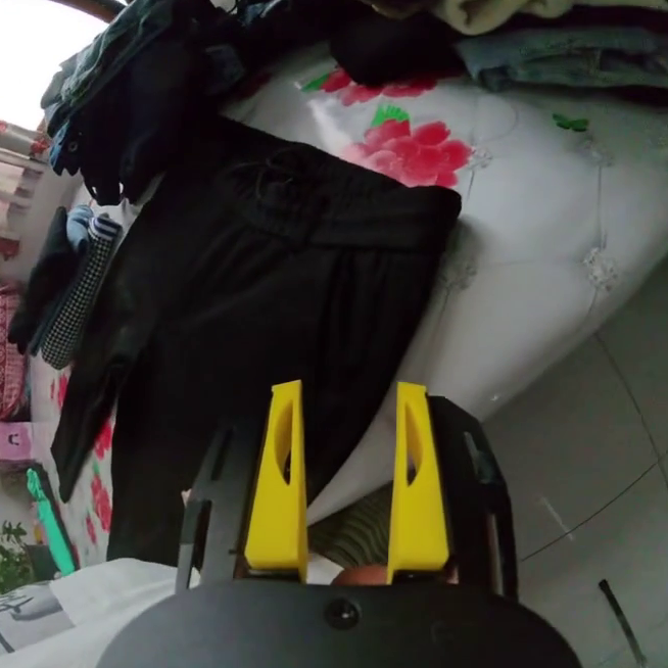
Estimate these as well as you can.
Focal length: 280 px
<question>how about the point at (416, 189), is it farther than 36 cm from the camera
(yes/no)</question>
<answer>no</answer>
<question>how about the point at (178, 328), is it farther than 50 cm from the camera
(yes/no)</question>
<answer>no</answer>
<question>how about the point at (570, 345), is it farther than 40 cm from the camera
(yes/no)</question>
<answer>no</answer>
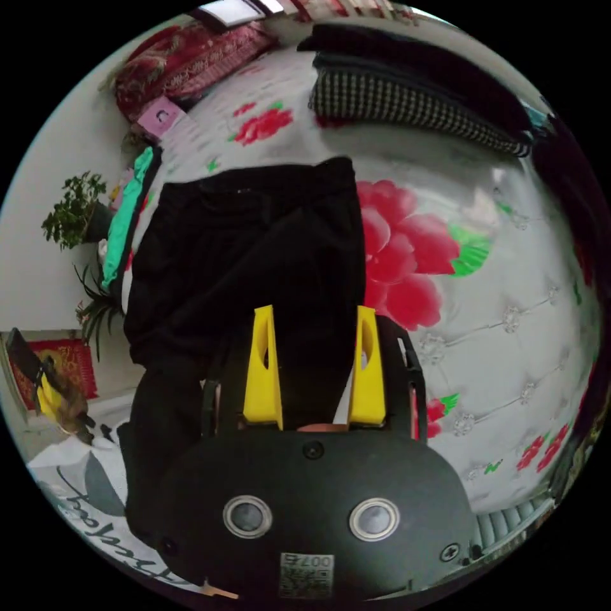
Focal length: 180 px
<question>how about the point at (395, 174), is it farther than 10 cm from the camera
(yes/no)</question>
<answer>yes</answer>
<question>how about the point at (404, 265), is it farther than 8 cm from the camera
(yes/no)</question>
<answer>yes</answer>
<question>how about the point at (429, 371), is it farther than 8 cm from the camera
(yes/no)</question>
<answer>yes</answer>
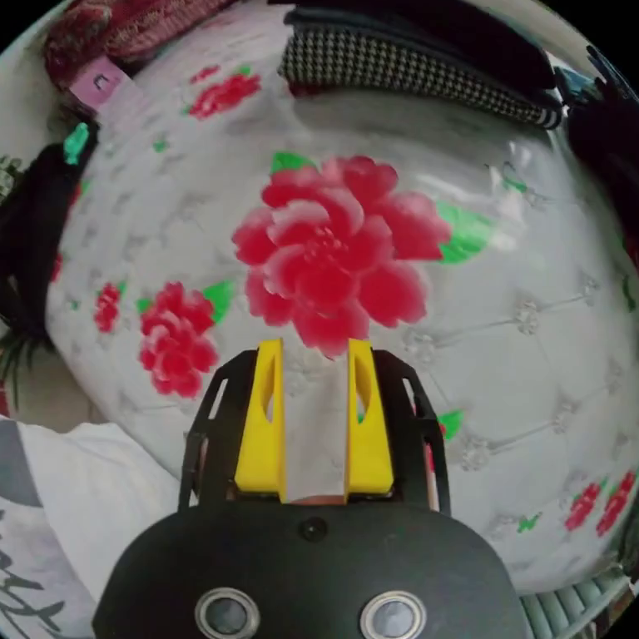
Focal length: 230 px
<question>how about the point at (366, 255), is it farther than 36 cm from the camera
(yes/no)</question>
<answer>no</answer>
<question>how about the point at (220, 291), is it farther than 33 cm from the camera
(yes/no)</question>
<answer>no</answer>
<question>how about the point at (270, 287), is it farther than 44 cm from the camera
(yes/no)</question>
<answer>no</answer>
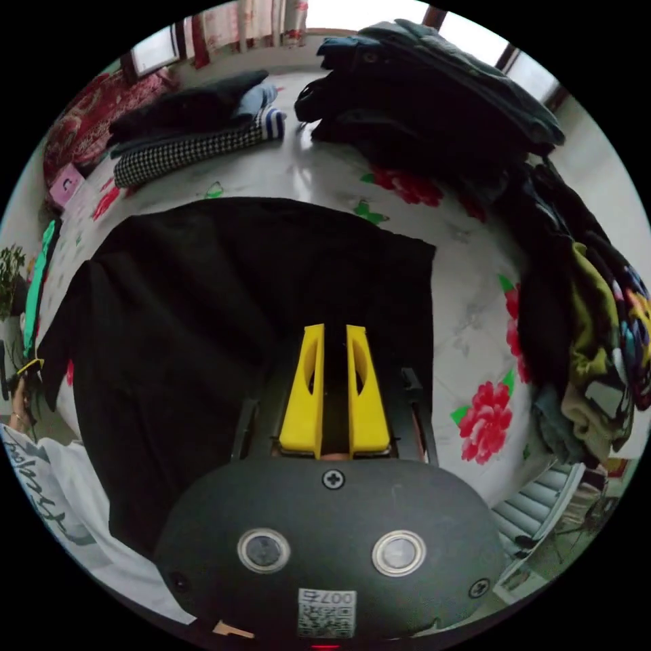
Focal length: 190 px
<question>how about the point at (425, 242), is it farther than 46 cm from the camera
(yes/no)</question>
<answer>no</answer>
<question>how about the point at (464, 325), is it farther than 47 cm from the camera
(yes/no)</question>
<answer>no</answer>
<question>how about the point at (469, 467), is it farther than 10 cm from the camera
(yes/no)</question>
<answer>yes</answer>
